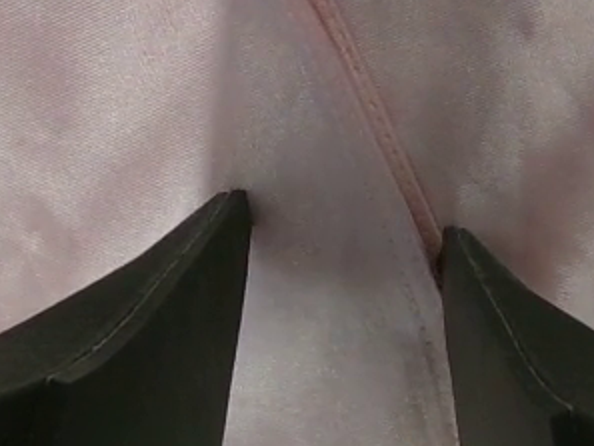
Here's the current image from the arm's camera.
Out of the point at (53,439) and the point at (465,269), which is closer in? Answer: The point at (53,439) is nearer the lens.
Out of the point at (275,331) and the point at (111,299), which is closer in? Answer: The point at (111,299) is nearer the lens.
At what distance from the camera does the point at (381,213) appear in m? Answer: Close to 0.152 metres.
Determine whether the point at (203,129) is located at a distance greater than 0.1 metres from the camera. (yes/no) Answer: Yes.
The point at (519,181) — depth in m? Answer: 0.145 metres.
